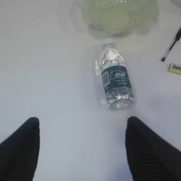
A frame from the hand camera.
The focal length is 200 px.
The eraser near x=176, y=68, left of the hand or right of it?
Right
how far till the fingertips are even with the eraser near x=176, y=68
37.2 cm
